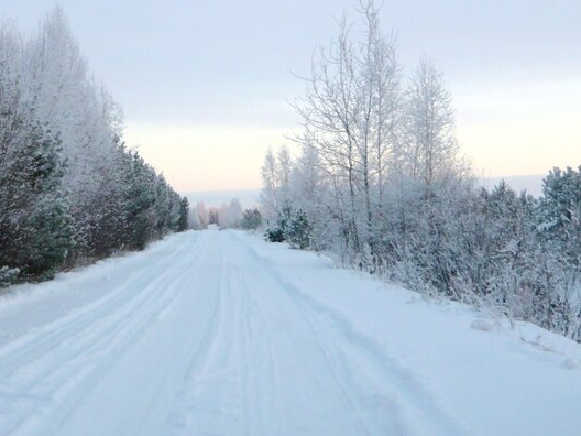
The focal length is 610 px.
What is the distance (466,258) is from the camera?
559 inches

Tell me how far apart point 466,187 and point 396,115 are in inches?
195

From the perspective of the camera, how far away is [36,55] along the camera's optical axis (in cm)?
1972

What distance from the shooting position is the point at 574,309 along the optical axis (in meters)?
10.8

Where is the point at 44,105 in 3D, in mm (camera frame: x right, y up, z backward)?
(-8025, 3687, -18826)

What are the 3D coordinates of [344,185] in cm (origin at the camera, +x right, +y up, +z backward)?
(214, 146, -2635)

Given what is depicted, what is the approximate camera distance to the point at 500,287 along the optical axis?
11.7 m

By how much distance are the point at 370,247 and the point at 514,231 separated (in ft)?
30.3

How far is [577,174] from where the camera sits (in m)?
48.8

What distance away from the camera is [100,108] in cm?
2750

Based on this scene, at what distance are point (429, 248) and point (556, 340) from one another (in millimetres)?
7686

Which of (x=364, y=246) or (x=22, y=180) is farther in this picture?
(x=364, y=246)

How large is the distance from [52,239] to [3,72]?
4.75 m

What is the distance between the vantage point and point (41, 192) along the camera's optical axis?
1564 cm

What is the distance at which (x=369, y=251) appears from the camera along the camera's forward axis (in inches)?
825

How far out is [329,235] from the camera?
1081 inches

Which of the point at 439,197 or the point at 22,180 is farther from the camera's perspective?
the point at 439,197

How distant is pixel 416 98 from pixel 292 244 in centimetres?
1521

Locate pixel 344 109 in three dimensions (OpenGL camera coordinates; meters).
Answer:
(2.01, 4.30, -24.19)

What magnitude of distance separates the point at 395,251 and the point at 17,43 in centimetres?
1424
